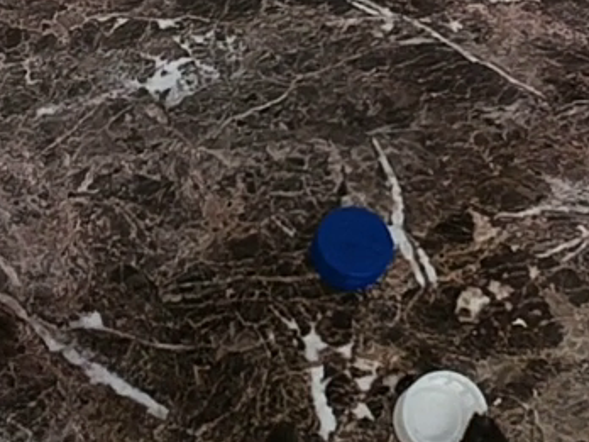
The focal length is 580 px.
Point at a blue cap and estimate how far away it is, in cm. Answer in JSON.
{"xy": [354, 243], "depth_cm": 21.3}
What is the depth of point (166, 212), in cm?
21.0
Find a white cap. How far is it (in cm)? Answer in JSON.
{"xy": [432, 412], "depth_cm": 18.3}
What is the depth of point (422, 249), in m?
0.23
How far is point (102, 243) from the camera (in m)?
0.20
